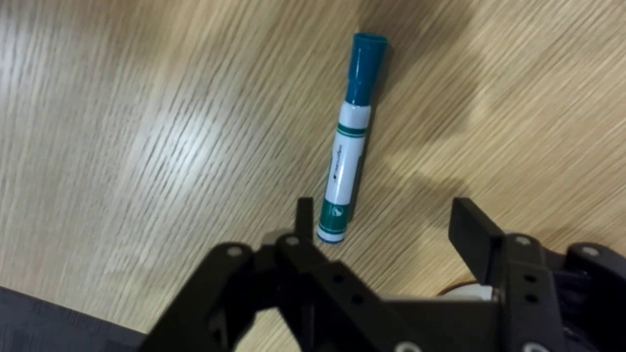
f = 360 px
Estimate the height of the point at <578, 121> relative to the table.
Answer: Its height is 0.0 cm.
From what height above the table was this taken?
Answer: The camera is at 20.0 cm.
